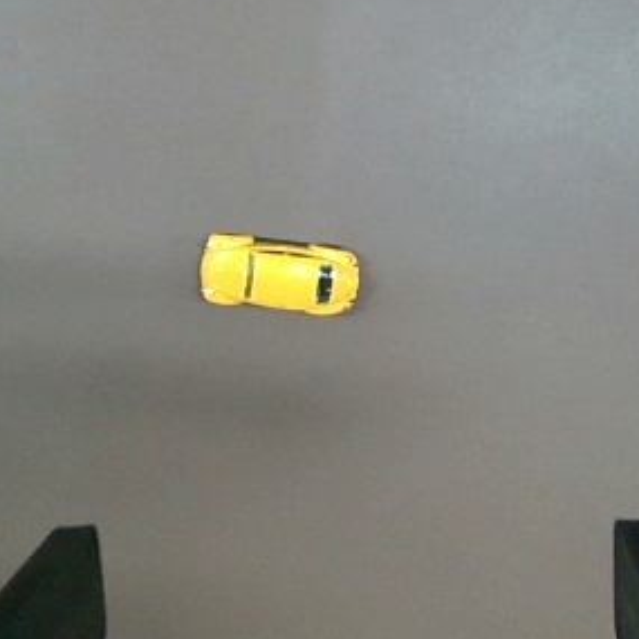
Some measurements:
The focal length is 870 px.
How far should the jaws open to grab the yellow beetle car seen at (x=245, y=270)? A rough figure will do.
0.04 m wide.
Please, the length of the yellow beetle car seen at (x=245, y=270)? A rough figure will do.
It comes to about 0.10 m.
